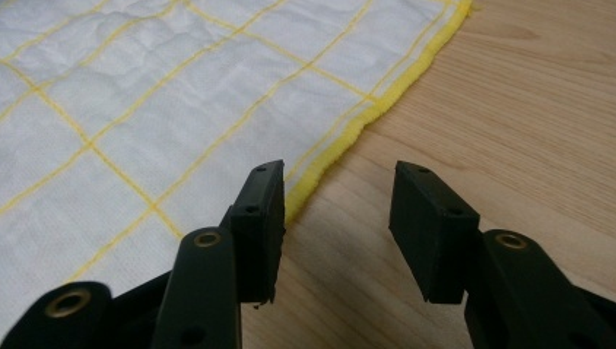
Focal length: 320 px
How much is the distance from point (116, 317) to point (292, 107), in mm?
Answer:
106 millimeters
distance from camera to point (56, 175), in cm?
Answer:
13.2 centimeters
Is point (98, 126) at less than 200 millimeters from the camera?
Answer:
yes
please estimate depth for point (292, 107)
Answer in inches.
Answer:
5.6 inches
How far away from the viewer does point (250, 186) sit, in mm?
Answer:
82 millimeters
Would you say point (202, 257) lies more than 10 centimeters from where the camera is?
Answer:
no
